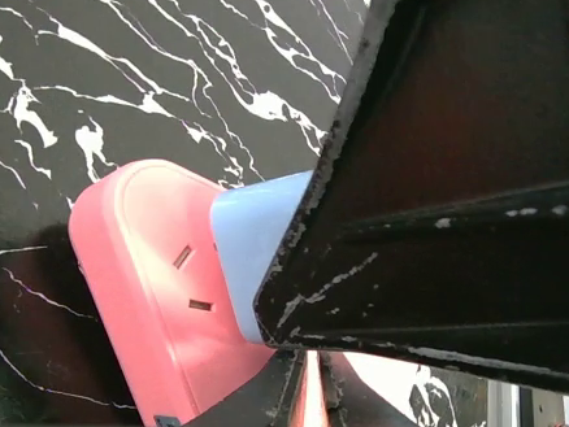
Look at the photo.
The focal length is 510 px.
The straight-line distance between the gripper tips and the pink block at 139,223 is 5.9 cm.
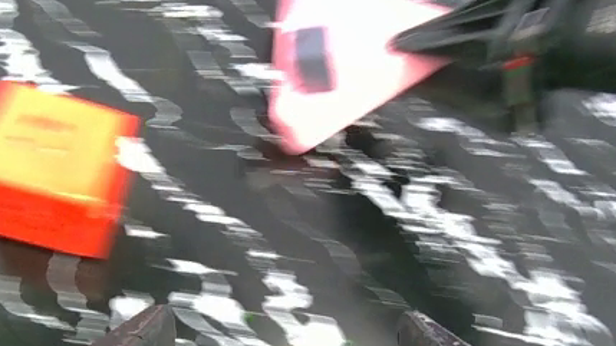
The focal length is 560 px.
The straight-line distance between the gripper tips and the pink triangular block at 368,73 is 25.8 cm.
